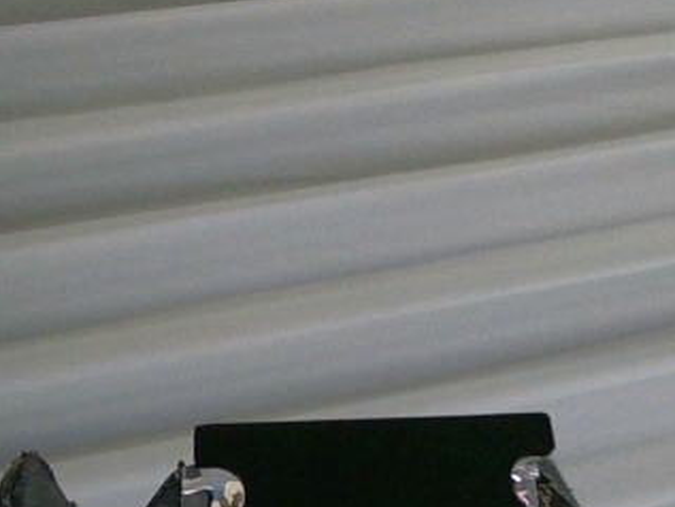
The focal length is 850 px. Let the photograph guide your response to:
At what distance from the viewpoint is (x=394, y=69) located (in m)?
1.116

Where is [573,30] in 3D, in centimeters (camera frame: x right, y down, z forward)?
(32.3, -30.4, 122.7)

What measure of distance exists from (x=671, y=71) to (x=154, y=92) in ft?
2.365

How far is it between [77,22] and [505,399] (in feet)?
2.230

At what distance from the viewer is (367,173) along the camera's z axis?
1072 millimetres

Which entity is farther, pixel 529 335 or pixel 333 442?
pixel 529 335

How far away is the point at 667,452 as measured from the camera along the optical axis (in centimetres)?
106.4

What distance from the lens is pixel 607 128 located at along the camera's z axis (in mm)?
1194

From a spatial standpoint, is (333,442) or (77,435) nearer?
(333,442)

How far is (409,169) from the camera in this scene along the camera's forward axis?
3.581 ft

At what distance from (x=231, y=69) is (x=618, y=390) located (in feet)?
2.035

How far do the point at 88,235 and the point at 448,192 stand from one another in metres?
0.443

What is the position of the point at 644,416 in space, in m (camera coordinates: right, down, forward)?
(0.378, 0.203, 1.070)

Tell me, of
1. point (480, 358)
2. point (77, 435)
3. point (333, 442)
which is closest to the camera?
point (333, 442)

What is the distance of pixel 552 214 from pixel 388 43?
30.3 centimetres

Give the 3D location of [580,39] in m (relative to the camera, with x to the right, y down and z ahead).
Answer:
(0.332, -0.293, 1.227)

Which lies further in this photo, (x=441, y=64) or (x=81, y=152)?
(x=441, y=64)

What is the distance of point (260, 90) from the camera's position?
3.473 ft

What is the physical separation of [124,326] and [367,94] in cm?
41.8

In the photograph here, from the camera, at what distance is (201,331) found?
959 millimetres

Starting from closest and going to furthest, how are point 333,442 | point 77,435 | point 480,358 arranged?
point 333,442, point 77,435, point 480,358

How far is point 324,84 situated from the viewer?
1.081 metres

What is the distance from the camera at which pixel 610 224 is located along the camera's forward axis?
1.140 meters
